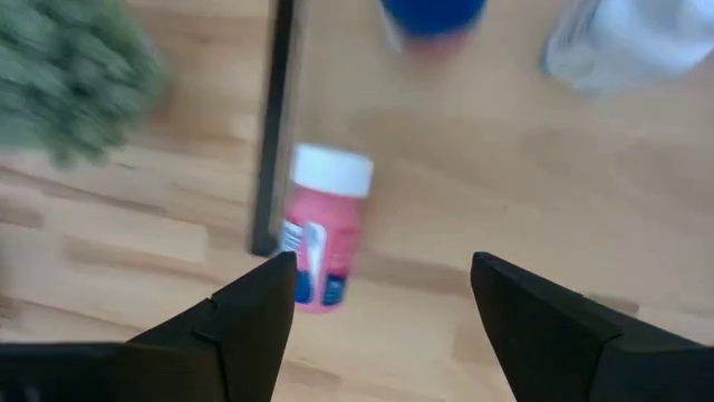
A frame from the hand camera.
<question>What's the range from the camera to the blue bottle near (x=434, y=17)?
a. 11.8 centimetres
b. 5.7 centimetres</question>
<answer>a</answer>
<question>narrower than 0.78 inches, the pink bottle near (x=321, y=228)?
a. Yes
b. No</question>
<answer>b</answer>
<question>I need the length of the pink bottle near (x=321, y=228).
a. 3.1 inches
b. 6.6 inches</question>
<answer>a</answer>
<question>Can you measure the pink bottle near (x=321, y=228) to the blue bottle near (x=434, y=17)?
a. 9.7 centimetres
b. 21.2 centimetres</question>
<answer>a</answer>
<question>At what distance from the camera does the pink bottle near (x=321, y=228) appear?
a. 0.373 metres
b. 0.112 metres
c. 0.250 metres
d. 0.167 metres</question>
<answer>d</answer>
